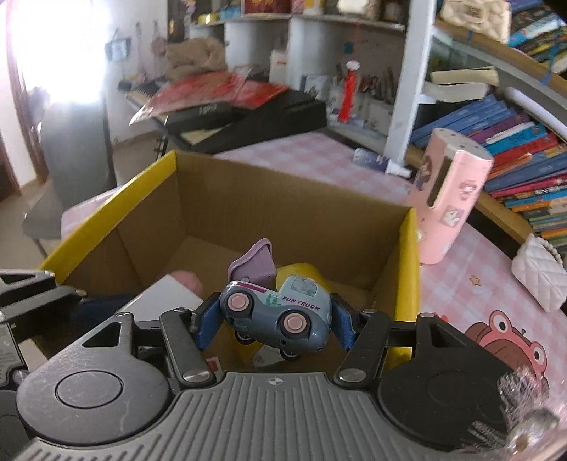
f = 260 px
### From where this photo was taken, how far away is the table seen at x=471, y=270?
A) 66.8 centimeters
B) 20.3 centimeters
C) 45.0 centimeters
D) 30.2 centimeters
D

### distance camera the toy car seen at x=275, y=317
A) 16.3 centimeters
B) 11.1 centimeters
B

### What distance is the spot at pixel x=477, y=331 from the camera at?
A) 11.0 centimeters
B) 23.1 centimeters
B

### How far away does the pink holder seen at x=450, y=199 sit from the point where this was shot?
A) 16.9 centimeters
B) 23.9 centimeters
B

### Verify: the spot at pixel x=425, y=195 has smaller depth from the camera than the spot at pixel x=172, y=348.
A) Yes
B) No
B

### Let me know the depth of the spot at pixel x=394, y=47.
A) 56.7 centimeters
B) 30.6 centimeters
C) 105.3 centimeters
A

